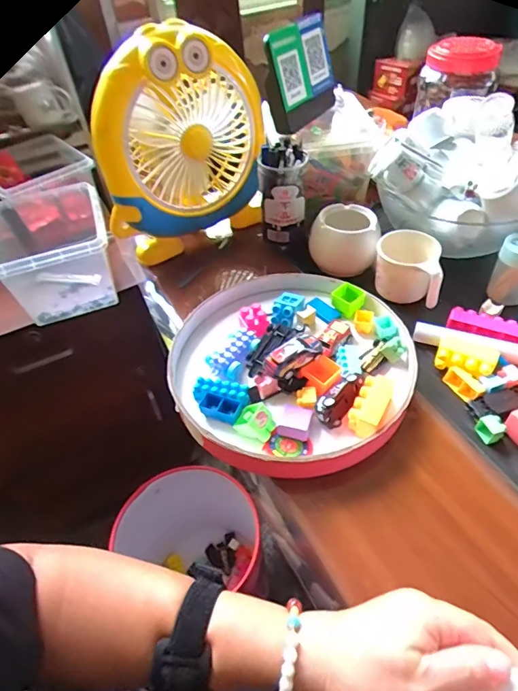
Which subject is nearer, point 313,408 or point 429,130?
point 313,408

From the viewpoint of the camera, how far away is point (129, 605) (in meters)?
0.275

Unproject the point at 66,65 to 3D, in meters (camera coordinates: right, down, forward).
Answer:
(-0.344, -0.499, 0.776)

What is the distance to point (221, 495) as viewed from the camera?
103.8 cm

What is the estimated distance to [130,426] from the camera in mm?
986

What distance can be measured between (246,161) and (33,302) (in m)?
0.410

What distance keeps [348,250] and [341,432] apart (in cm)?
26.5

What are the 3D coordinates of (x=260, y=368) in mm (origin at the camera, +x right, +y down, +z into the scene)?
(1, 24, 450)

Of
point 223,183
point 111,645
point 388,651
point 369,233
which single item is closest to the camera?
point 388,651

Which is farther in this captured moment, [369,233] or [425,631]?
[369,233]

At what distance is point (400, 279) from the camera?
54.1cm

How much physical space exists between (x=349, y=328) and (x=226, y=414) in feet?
0.571

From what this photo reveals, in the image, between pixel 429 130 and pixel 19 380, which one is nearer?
pixel 429 130

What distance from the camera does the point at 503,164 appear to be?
57.3cm

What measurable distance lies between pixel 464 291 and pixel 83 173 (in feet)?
2.041

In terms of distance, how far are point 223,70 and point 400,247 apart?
31.0 cm

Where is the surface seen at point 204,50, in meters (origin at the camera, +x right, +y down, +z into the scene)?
(-0.064, -0.347, 0.512)

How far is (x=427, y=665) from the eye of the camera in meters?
0.238

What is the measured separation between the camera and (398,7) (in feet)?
4.163

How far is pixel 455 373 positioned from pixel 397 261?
0.151 metres

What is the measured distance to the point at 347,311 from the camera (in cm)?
51.2

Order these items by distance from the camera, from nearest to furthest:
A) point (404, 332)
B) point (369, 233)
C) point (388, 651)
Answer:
point (388, 651), point (404, 332), point (369, 233)

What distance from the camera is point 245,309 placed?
50.5 cm
